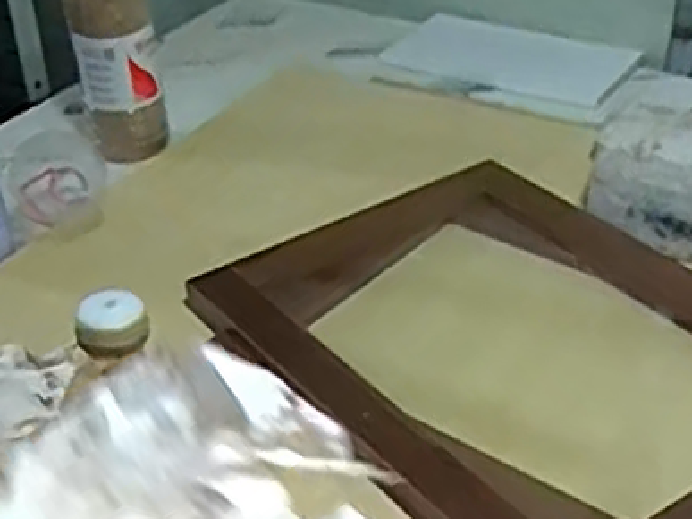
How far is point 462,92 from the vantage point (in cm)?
133.5

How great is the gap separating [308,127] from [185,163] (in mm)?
163

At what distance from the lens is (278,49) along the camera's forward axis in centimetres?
147.5

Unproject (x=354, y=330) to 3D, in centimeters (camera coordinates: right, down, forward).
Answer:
(0.7, 6.1, 95.3)

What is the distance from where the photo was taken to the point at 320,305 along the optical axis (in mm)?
966

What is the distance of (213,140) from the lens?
1.214 m

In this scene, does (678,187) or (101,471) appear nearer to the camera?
(101,471)

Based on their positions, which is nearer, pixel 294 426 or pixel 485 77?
pixel 294 426

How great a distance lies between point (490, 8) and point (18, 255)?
2.575ft

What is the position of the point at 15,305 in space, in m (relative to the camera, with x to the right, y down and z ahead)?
(-0.314, 0.043, 1.045)

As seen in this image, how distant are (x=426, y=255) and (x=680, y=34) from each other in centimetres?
52.0

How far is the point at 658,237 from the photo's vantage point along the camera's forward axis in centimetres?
101.0

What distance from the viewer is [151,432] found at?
0.478 meters

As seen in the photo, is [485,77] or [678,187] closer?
[678,187]

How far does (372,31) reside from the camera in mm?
1525

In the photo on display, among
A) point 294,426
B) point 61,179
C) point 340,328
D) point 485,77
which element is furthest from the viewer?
point 485,77

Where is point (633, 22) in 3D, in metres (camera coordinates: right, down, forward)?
(0.387, -0.317, 1.536)

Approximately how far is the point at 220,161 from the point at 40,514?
29.57 inches

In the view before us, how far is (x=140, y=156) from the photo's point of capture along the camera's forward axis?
126.4 centimetres

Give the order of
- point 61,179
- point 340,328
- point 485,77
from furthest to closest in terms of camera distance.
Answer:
point 485,77, point 61,179, point 340,328

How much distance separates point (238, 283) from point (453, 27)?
0.564 metres

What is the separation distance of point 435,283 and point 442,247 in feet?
0.157

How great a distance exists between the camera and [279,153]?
123.0cm
